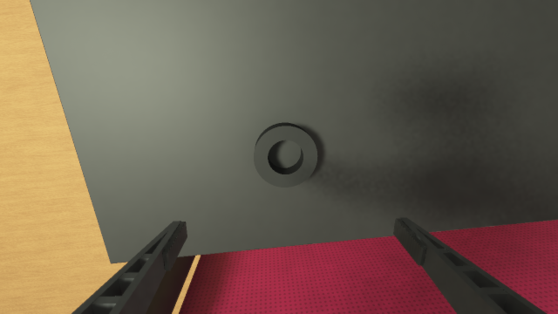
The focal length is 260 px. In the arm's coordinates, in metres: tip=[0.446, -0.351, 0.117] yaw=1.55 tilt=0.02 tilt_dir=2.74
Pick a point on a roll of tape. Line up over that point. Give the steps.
Roll of tape: at (288, 173)
Spot straight below the gripper: (279, 151)
Gap right in the image ≈ 0.007 m
Gap up in the image ≈ -0.017 m
Image right, in the arm's axes = (cos(yaw), sin(yaw)) = (cos(1.55), sin(1.55)) = (0.021, 1.000)
Image up, in the arm's axes = (-sin(yaw), cos(yaw)) = (-1.000, 0.021)
Move = gap right × image right + gap up × image up = 0.007 × (0.021, 1.000) + (-0.017) × (-1.000, 0.021) = (0.017, 0.007) m
Target = tip + move = (0.446, -0.351) + (0.017, 0.007) = (0.463, -0.344) m
Length of the move = √(0.017² + 0.007²) = 0.018 m
Lined up to begin with (within 0.02 m)? 0.018 < 0.02, so yes
